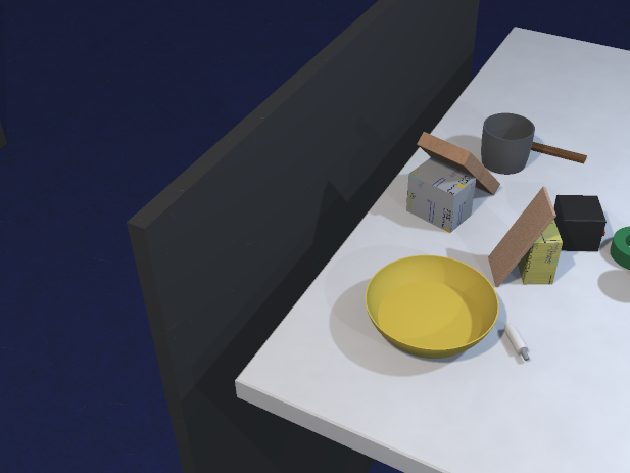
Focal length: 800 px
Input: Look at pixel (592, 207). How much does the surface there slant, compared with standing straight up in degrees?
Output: 90°
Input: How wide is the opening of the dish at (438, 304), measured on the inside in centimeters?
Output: 13.5 cm
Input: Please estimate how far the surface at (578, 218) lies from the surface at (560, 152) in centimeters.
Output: 19.7 cm
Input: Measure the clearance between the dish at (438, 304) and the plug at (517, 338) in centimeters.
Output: 1.8 cm
